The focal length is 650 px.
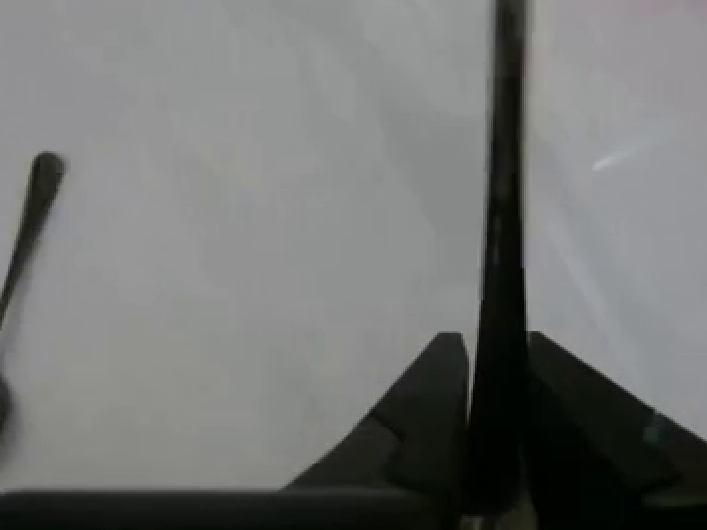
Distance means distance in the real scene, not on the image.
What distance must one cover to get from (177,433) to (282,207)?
0.397ft

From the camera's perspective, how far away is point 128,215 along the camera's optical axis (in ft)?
1.13

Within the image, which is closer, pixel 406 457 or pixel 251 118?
pixel 406 457

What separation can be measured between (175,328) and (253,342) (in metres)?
0.04

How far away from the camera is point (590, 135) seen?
30.6 centimetres

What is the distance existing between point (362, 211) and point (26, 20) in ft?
0.72

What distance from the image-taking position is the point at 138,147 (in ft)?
1.14

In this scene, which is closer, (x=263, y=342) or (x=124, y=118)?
(x=263, y=342)

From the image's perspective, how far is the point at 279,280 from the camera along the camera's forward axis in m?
0.32

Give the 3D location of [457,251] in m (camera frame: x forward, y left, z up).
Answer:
(0.310, -0.051, 0.007)

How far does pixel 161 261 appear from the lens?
0.34 m

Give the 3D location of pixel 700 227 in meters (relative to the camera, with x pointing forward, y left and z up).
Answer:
(0.290, -0.166, 0.018)

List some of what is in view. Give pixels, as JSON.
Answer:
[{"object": "dark spoon", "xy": [503, 124]}]

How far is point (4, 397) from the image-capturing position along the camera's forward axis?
0.34 m

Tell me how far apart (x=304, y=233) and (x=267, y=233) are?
0.063ft

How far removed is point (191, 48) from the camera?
352 millimetres

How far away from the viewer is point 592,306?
295 millimetres

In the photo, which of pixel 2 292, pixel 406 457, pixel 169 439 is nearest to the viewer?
pixel 406 457
